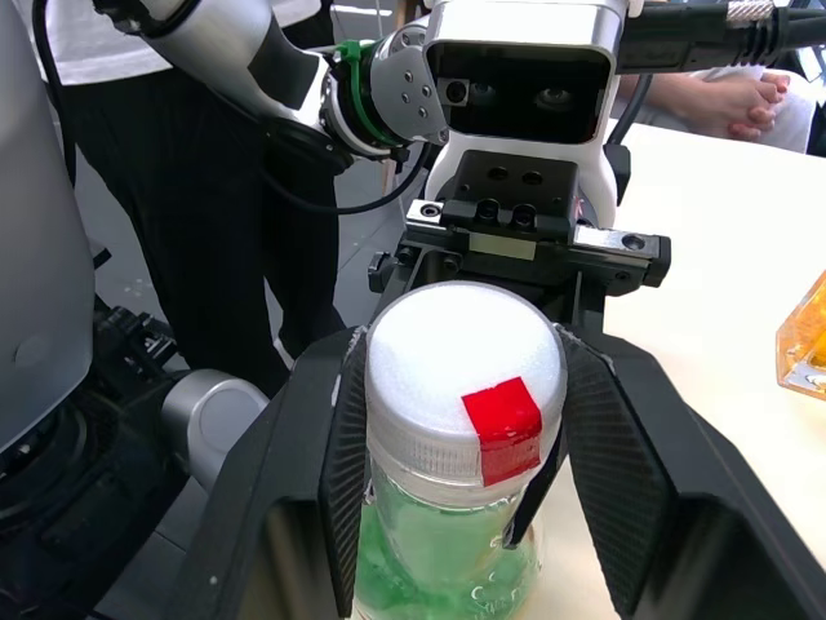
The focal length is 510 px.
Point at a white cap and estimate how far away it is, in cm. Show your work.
Pixel: (466, 380)
Opposite edges: (367, 394), (564, 394)
Size in pixels = 564 - 367 = 197 px
True size: about 3.4 cm
Depth = focal length * true size / size in pixels = 510 * 3.4 / 197 = 8.8 cm
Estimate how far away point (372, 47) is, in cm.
26.6
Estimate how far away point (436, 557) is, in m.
0.113
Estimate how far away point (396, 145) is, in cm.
30.1
